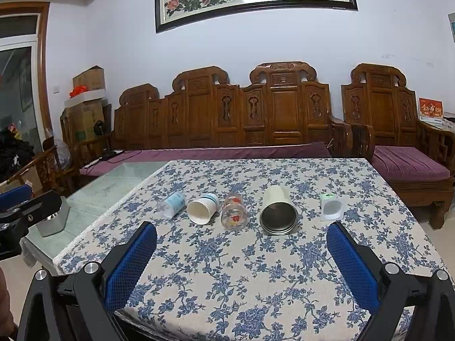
The photo places the white paper cup located at (200,210) at a depth of twenty-one inches.
At its longest, the white paper cup located at (200,210) measures roughly four inches.
